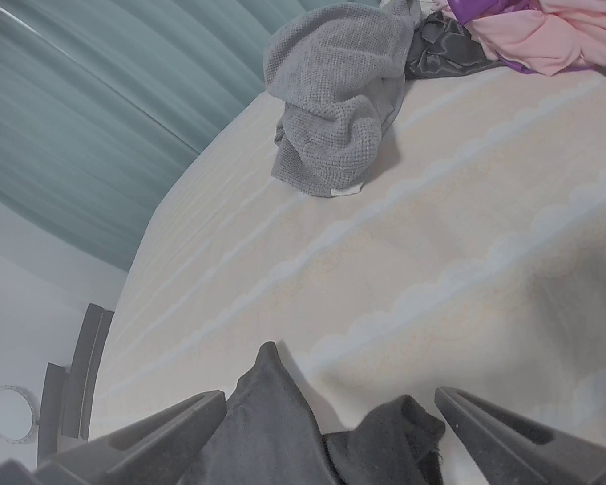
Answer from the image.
Determine whether pixel (288, 100) is positioned at a distance of less than 40 cm from the camera. -> Yes
Depth of pixel (131, 195) from the viewer in cm? No need to be exact. -> 158 cm
Pixel (308, 475) is how far from pixel (472, 90) in cm? No need to be exact. -> 31 cm
Range to pixel (472, 90) in cm? No need to be exact. -> 16 cm
Tell me which of pixel (308, 475) and pixel (243, 198) sits nearer to the lens. -> Pixel (308, 475)
